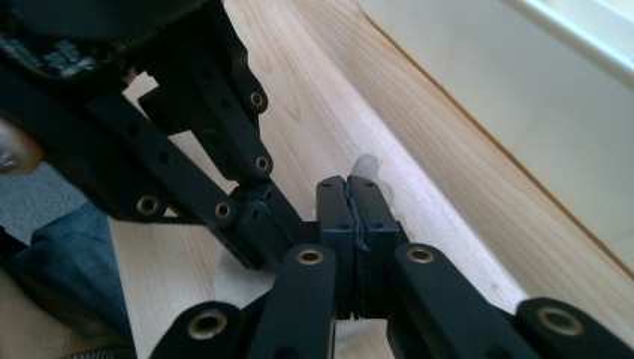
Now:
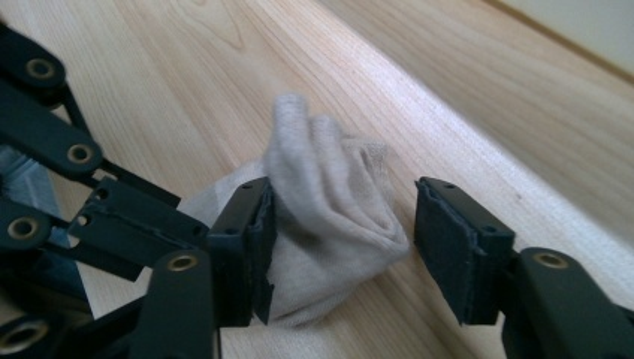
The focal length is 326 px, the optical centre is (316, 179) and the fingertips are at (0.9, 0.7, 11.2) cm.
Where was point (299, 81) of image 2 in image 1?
[342, 158]
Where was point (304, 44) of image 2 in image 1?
[344, 121]
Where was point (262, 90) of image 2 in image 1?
[312, 159]
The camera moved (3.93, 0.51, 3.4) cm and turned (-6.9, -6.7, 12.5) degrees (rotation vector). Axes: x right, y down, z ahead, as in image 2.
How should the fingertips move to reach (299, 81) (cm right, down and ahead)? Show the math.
Same point in image 1: (342, 158)
Lens distortion: small
Corrected for the turn = (342, 158) rotated by (6.9, 6.7, -12.5) degrees = (372, 108)
Disparity in x = 372 - 299 = 73 px
Pixels from centre = 372 - 316 = 56 px
Depth = (focal length * move right - pixels from centre * move ahead) / disparity = (326 * 3.93 - 56 * 3.4) / 73 = (1281.18 - 190.4) / 73 = 1090.78 / 73 = 14.9 cm
Right of the camera = (x - centre x) * depth / focal length = (299 - 316) * 14.9 / 326 = -0.8 cm
Down from the camera = (y - centre y) * depth / focal length = (81 - 179) * 14.9 / 326 = -4.5 cm
Offset = (right, down, depth) - fingertips = (-0.8, -4.5, 14.9) - (0.9, 0.7, 11.2) = (-1.7, -5.2, 3.7) cm
If I closed now, would that point be between the fingertips? no
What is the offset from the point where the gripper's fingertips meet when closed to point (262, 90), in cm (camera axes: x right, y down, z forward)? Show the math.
Same point in image 1: (312, 159)
Lens distortion: small
Corrected for the turn = (312, 159) rotated by (6.9, 6.7, -12.5) degrees = (342, 116)
Disparity in x = 342 - 262 = 80 px
Pixels from centre = 342 - 316 = 26 px
Depth = (focal length * move right - pixels from centre * move ahead) / disparity = (326 * 3.93 - 26 * 3.4) / 80 = (1281.18 - 88.4) / 80 = 1192.78 / 80 = 14.9 cm
Right of the camera = (x - centre x) * depth / focal length = (262 - 316) * 14.9 / 326 = -2.5 cm
Down from the camera = (y - centre y) * depth / focal length = (90 - 179) * 14.9 / 326 = -4.1 cm
Offset = (right, down, depth) - fingertips = (-2.5, -4.1, 14.9) - (0.9, 0.7, 11.2) = (-3.4, -4.8, 3.7) cm
If I closed now, would that point be between the fingertips? no
